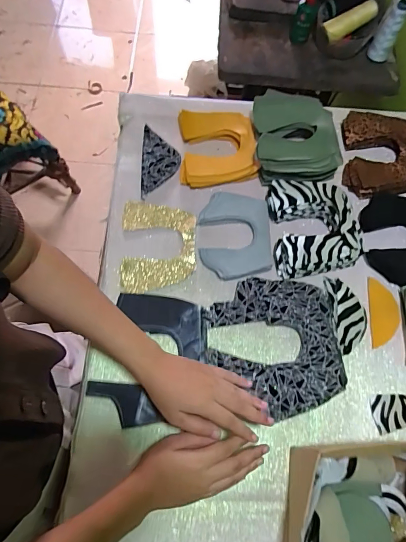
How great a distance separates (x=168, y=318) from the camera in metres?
0.562

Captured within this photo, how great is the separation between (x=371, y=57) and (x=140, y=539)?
38.01 inches

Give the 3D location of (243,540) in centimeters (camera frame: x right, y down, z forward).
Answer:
(5.1, 34.2, 47.1)

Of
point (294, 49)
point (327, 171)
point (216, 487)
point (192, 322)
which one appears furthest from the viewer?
point (294, 49)

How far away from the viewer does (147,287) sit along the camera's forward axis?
0.592m

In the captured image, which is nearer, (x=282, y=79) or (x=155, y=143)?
(x=155, y=143)

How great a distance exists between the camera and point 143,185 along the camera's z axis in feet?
2.144

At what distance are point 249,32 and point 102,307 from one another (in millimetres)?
716

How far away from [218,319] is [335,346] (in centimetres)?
17.2

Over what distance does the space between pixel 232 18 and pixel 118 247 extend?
0.611 metres

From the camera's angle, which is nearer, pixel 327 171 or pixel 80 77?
pixel 327 171

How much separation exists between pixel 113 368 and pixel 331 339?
1.049 feet

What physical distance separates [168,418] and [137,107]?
57.3 centimetres

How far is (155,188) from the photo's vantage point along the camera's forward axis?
65.4cm

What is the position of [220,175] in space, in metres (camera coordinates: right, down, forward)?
(0.031, -0.169, 0.659)

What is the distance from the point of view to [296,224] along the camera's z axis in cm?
64.8

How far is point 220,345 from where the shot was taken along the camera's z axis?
0.557 meters

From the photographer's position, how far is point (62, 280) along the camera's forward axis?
41.5 cm

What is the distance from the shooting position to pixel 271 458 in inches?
19.98

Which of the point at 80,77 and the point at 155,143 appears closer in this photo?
the point at 155,143

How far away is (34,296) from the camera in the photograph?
1.328 feet

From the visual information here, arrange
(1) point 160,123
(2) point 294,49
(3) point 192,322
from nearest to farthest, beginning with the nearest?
1. (3) point 192,322
2. (1) point 160,123
3. (2) point 294,49

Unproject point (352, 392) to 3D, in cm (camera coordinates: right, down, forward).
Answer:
(21.9, 17.7, 54.2)
